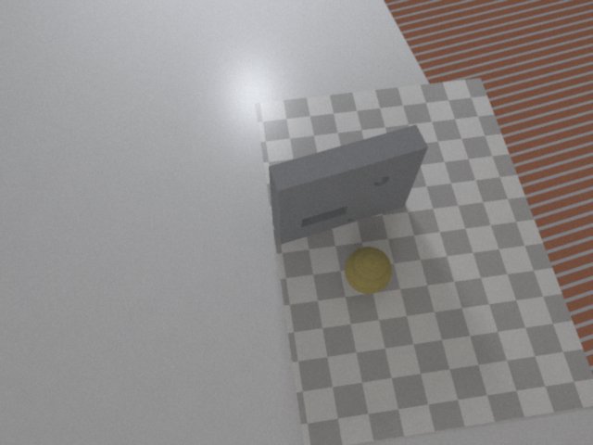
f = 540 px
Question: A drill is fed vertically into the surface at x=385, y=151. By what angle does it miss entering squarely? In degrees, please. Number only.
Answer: 0

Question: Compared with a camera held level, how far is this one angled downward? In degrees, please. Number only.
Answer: 64

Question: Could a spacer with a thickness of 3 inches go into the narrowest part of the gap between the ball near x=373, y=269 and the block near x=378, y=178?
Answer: No.

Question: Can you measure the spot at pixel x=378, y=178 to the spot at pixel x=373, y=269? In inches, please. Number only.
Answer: 4

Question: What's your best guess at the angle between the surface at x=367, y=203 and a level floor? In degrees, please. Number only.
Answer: 90

